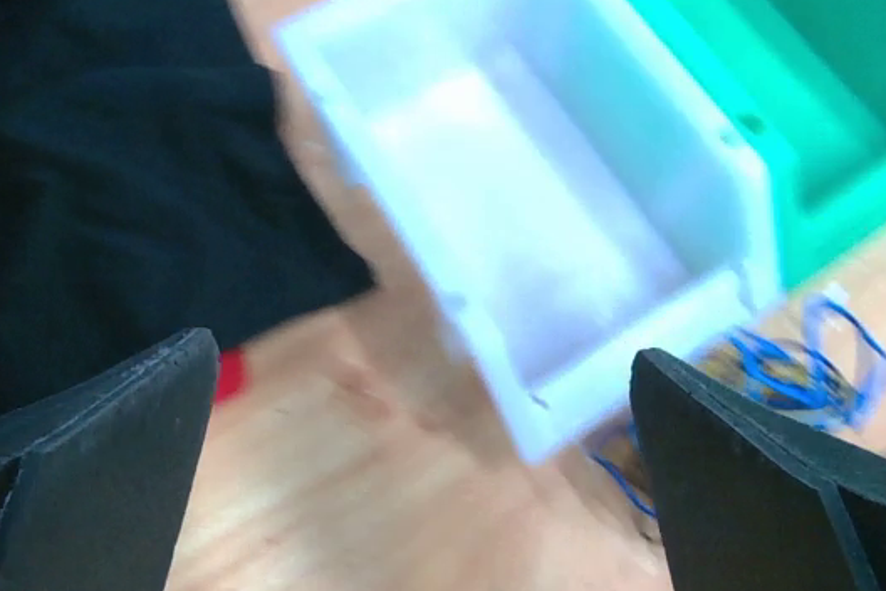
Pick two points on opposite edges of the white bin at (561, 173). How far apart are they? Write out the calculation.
True span ~ 12.0 cm
Edge pixels: (404, 247), (685, 73)
Apparent span = sqrt((685 - 404)**2 + (247 - 73)**2) = 331 px
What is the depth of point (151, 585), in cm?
12.1
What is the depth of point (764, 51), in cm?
35.0
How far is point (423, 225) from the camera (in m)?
0.24
